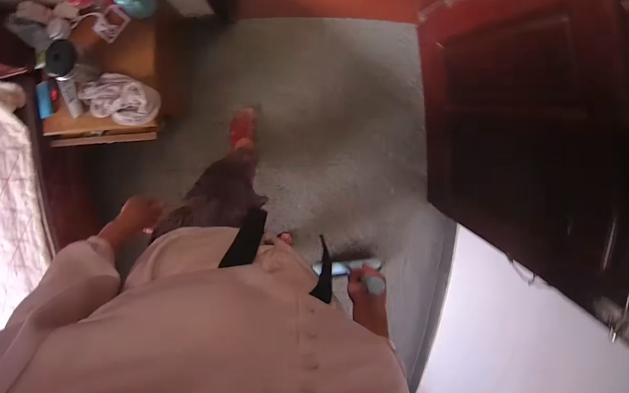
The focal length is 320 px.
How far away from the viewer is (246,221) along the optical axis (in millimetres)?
436

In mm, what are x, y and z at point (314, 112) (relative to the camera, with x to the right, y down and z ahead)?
(5, -331, 1257)

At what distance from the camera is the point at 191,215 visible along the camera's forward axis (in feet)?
1.698

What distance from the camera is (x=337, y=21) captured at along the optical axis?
1162 millimetres

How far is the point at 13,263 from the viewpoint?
761 mm

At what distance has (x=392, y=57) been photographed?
1.233 meters

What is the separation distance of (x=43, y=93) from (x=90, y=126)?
20.2 centimetres

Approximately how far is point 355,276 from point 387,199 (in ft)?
2.580

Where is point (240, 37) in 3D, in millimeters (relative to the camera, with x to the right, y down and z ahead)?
(-275, -608, 1104)

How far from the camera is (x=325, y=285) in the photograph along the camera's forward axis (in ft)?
1.312

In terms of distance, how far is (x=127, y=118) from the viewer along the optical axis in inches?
27.88

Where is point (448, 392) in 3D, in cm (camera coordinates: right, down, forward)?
(74.2, 105.7, 138.3)

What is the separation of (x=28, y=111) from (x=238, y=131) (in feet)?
2.570

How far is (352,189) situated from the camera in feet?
4.462

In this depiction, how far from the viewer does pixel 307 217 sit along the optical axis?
1.363 meters

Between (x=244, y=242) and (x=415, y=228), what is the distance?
1.215 metres

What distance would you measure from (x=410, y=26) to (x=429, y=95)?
31.0cm

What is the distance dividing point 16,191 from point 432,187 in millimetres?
1607
